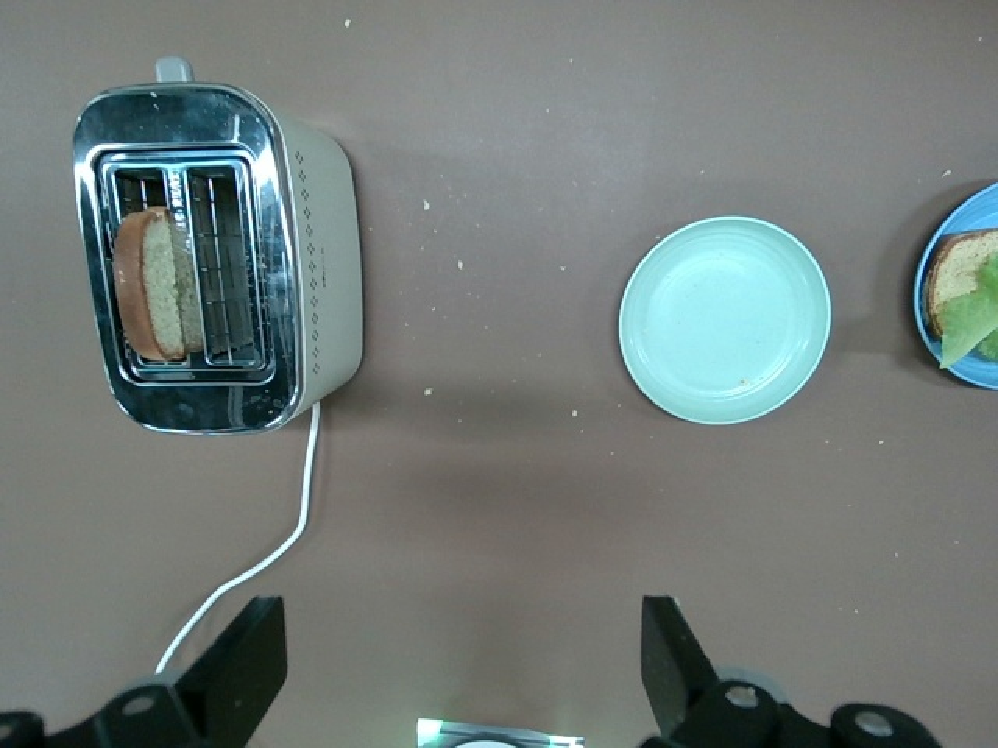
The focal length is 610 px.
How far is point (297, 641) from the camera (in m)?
0.697
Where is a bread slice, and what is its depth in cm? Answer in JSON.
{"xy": [153, 265], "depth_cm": 39.6}
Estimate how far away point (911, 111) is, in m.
0.545
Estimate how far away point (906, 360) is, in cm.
59.3
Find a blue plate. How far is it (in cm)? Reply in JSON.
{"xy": [961, 218], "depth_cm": 55.3}
